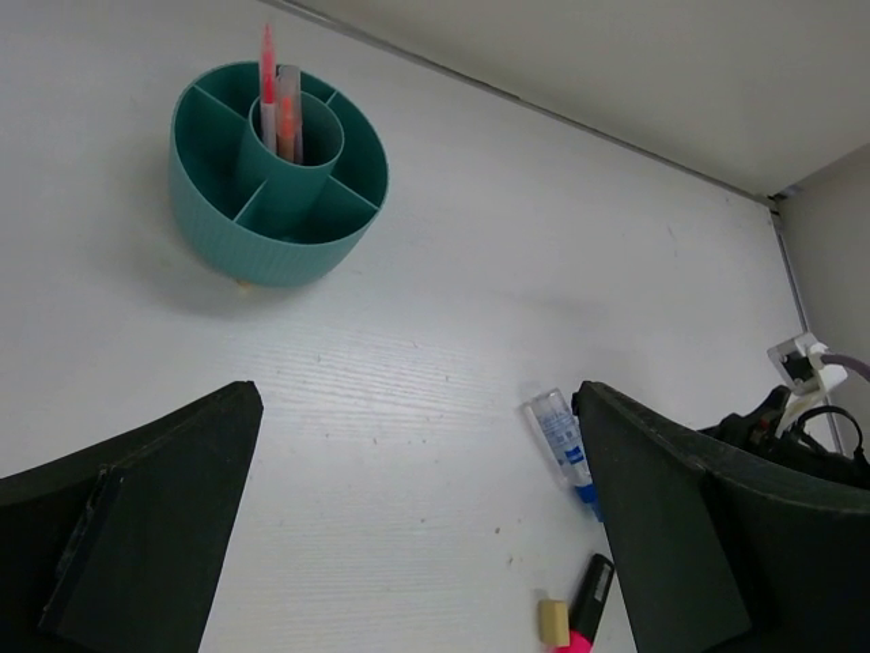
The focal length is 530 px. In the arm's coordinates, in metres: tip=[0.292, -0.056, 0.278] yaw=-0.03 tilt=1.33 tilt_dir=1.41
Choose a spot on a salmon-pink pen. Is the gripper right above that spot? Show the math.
Salmon-pink pen: pixel (267, 55)
Where the gripper would land: (256, 495)
Error right in the image ≈ -0.049 m (measured in the arm's xy plane; from this camera angle, the point appears right of the landing spot)
Error up in the image ≈ 0.239 m
Image right, in the arm's axes = (cos(yaw), sin(yaw)) = (cos(-0.03), sin(-0.03)) = (1.000, -0.030)
Image up, in the arm's axes = (-sin(yaw), cos(yaw)) = (0.030, 1.000)
Move = error right · image right + error up · image up = -0.049 · (1.000, -0.030) + 0.239 · (0.030, 1.000) = (-0.042, 0.240) m
Target = tip + move = (0.292, -0.056) + (-0.042, 0.240) = (0.250, 0.184) m
Length of the move = √((-0.042)² + 0.240²) = 0.244 m
Lined up (within 0.02 m)? 0.244 ≥ 0.02, so no
